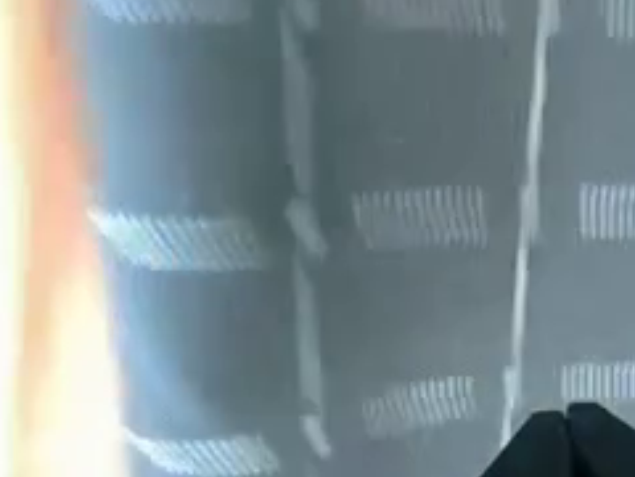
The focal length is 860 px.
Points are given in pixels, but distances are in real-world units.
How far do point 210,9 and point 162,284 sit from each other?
4.3 centimetres

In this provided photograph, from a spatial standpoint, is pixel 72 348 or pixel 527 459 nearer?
pixel 527 459

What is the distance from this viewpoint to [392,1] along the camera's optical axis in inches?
5.07

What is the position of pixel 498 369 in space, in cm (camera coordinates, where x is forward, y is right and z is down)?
(14.9, 3.2, 2.3)

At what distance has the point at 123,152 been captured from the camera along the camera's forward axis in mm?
137

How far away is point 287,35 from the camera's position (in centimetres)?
13.1

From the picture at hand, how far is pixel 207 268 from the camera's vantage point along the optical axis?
0.143 meters

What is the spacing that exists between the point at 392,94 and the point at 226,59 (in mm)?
25

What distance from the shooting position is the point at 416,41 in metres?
0.131

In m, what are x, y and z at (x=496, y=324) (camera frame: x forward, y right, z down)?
(0.146, 0.031, 0.015)

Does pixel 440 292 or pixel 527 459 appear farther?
pixel 440 292

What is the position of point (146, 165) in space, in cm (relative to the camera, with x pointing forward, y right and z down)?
(13.7, -2.5, -1.1)

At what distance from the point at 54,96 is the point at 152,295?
3.3 cm

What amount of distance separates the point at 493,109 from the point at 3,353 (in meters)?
0.087

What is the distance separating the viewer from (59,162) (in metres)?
0.137

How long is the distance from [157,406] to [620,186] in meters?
0.086

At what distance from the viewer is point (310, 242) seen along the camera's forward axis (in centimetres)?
14.1

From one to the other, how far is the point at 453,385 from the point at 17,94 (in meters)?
0.082

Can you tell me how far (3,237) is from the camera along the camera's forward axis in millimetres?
141

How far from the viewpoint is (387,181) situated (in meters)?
0.138
